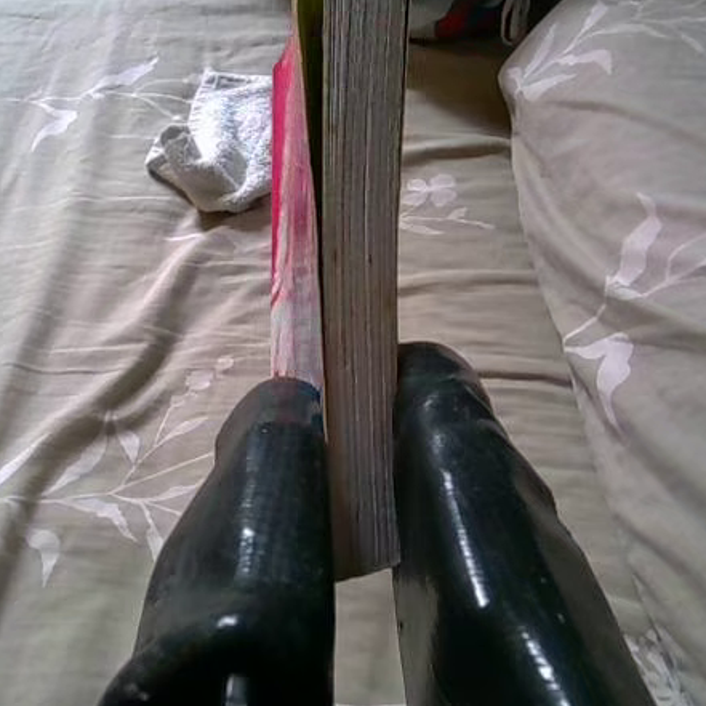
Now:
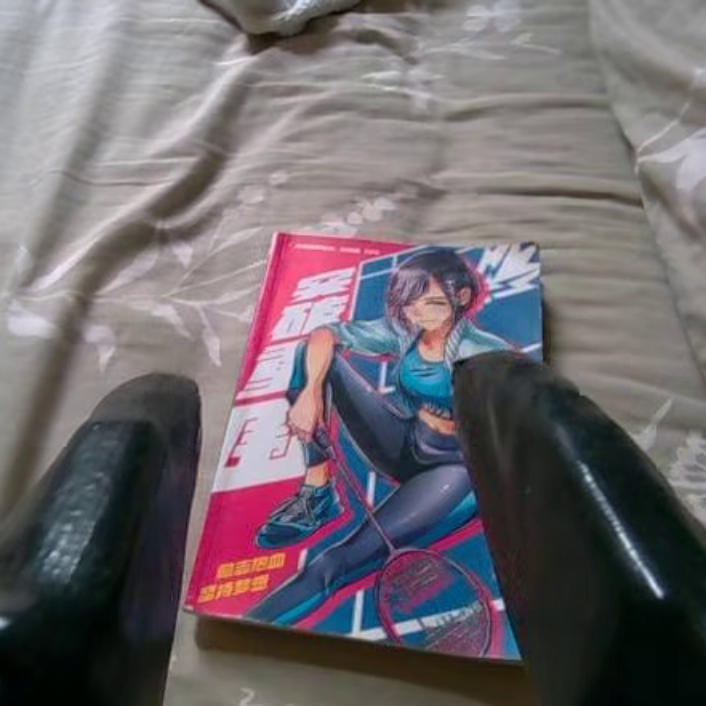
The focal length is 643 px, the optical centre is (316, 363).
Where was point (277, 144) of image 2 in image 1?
[224, 327]
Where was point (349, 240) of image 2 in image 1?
hidden
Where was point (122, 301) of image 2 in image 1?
[67, 502]
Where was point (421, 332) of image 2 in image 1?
hidden
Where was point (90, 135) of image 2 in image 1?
[43, 320]
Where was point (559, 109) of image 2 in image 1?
[493, 286]
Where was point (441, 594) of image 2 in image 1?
out of view
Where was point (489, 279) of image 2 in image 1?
hidden
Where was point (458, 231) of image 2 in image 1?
hidden
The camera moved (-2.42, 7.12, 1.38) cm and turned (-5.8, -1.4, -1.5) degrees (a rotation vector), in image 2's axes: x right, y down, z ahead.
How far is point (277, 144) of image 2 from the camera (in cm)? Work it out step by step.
Same point in image 1: (224, 327)
Lens distortion: small
Corrected for the turn = (224, 327) rotated by (5.8, 1.4, 1.5) degrees = (241, 259)
Shift in y = 259 − 144 = 115 px
Pixels from centre = 259 − 363 = -104 px
Depth = (focal length × move down − pixels from centre × move ahead) ÷ shift = (643 × 7.12 − (-104) × 1.38) ÷ 115 = (4578.16 − (-143.52)) ÷ 115 = 4721.68 ÷ 115 = 41.1 cm
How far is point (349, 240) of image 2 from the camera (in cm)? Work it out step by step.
Same point in image 1: hidden, so can't triangulate
Estimated depth ≈ 35.7 cm
